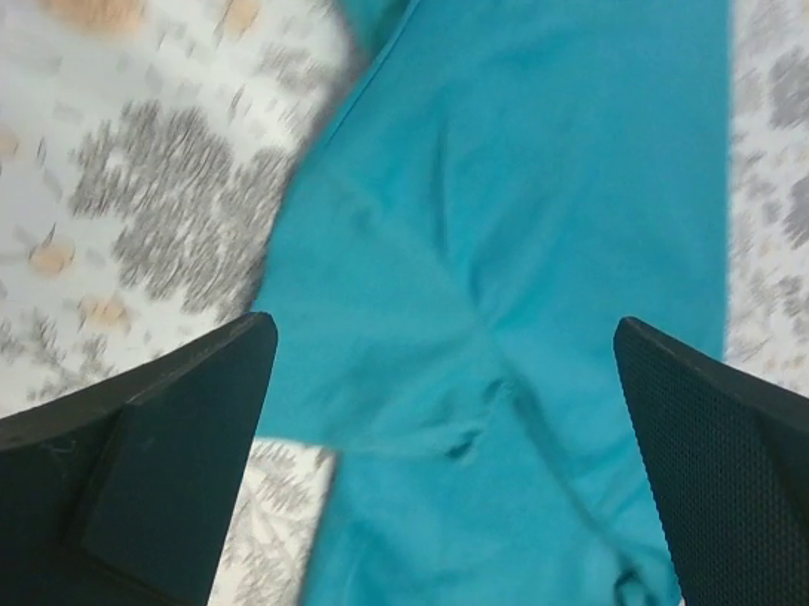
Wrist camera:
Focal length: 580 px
[request] If the hand keeps moving straight where it points, how far until the fingertips are level with the teal cloth seen at <511, 192>?
[reply] Moving straight along its axis, the tool tip reaches the level of the teal cloth seen at <511, 192> after 0.135 meters.
[request] How much lateral travel brings the tool tip in line with the teal cloth seen at <511, 192>?
[reply] The side offset from the fingertips to the teal cloth seen at <511, 192> works out to 0.034 meters to the right.
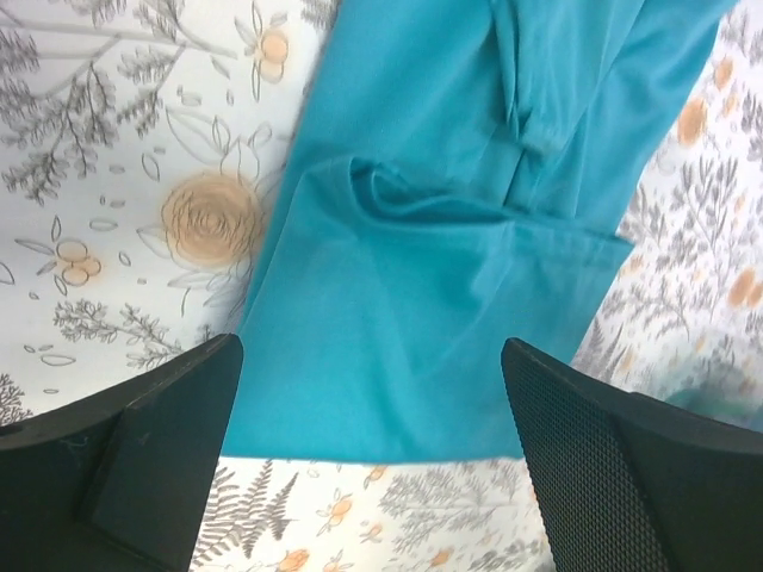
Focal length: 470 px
[request] If the hand keeps moving straight where it points, how far until the fingertips are level with the teal cloth seen at <475, 142>?
[reply] Moving straight along its axis, the tool tip reaches the level of the teal cloth seen at <475, 142> after 0.118 meters.
[request] How much lateral travel brings the tool tip in line with the teal cloth seen at <475, 142>?
[reply] The side offset from the fingertips to the teal cloth seen at <475, 142> works out to 0.050 meters to the right.
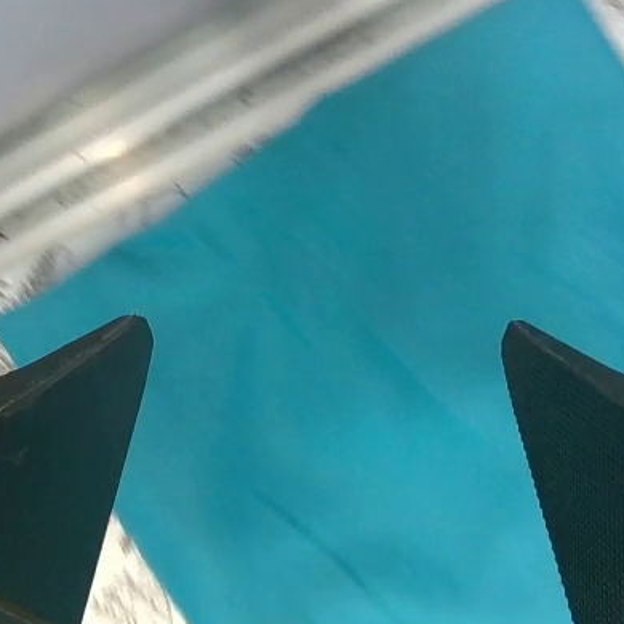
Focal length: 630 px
[request] If the hand keeps moving straight where it points, how far until the fingertips are level with the teal cloth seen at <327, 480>?
[reply] Moving straight along its axis, the tool tip reaches the level of the teal cloth after 0.006 meters.
